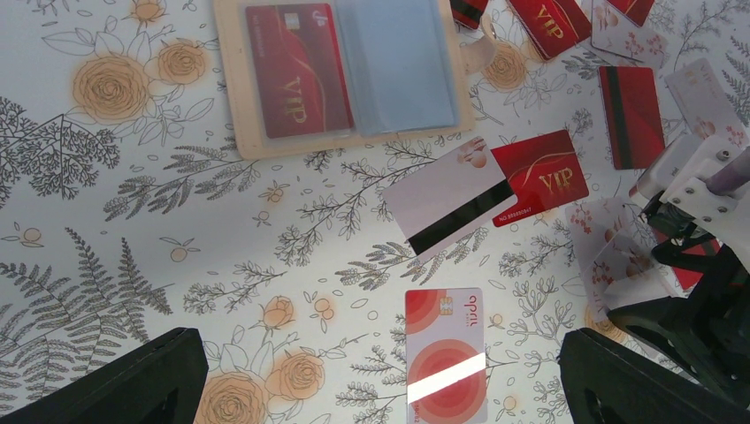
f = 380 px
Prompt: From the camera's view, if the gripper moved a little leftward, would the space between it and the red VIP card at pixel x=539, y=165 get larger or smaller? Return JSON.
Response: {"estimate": "larger"}

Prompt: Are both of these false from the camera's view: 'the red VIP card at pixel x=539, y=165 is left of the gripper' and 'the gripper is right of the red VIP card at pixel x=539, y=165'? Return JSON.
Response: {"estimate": "yes"}

